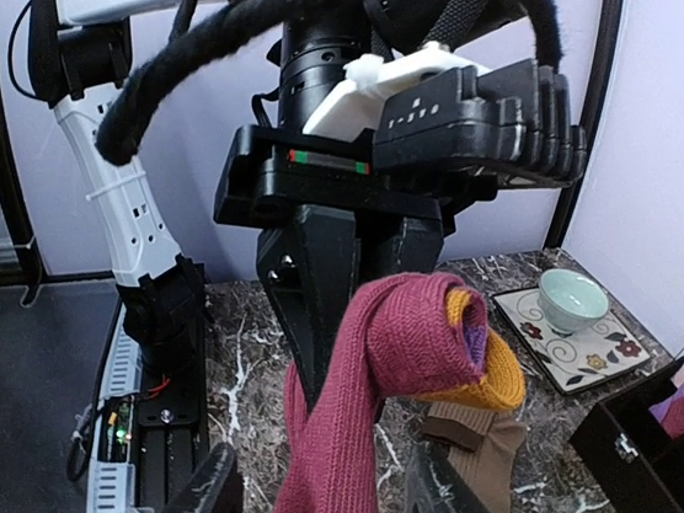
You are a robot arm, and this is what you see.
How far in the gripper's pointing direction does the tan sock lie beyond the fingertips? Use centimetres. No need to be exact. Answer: about 22 cm
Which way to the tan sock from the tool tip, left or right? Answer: right
